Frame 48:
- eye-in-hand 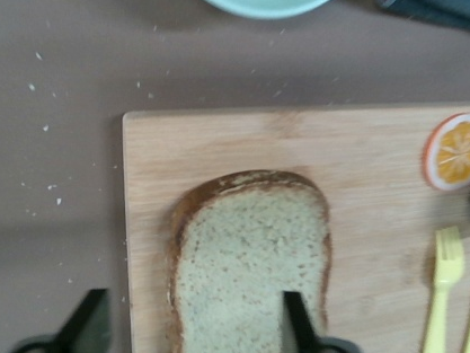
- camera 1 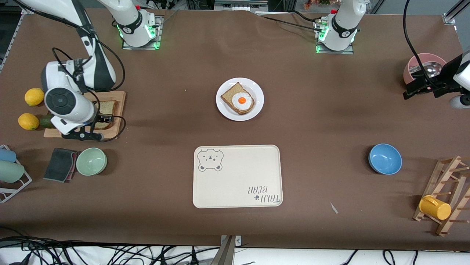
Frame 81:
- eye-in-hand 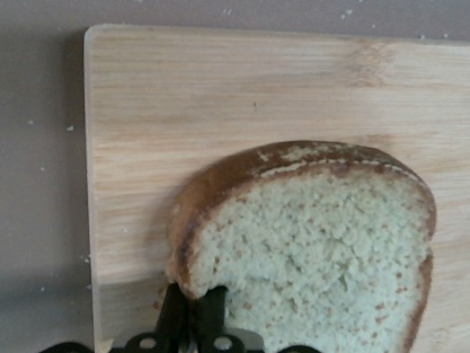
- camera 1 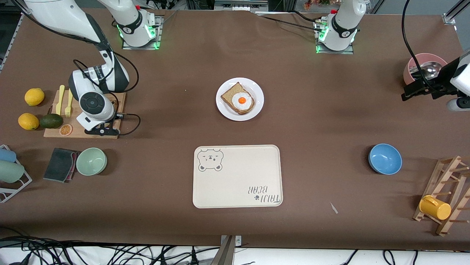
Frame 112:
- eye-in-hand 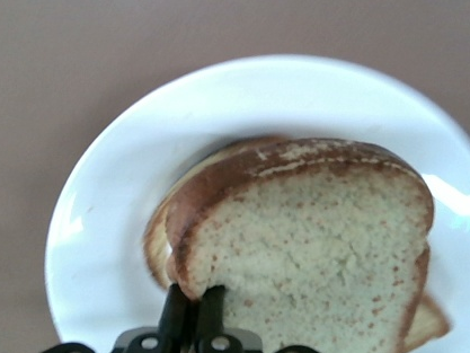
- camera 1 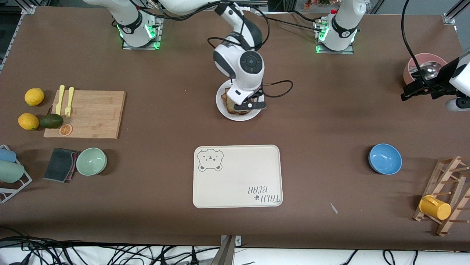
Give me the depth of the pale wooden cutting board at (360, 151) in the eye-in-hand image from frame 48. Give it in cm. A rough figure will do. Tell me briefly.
Maybe 29 centimetres.
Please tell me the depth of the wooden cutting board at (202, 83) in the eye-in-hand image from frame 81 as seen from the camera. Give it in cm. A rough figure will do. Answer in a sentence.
Its depth is about 14 centimetres.
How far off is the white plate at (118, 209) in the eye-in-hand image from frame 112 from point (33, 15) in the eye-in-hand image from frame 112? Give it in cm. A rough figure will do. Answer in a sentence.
The distance is about 10 centimetres.
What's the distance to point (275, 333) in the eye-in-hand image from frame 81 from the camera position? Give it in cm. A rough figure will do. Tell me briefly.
Approximately 17 centimetres.
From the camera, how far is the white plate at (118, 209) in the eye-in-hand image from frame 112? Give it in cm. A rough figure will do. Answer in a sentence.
Its depth is about 21 centimetres.
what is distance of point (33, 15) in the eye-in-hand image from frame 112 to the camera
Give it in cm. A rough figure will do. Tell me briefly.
Around 21 centimetres.
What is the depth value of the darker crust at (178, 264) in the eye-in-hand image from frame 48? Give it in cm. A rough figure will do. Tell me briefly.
26 centimetres from the camera.
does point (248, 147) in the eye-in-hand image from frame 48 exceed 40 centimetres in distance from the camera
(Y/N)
N
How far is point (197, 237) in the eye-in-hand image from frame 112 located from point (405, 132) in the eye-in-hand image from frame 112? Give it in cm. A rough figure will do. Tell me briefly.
Close to 11 centimetres.
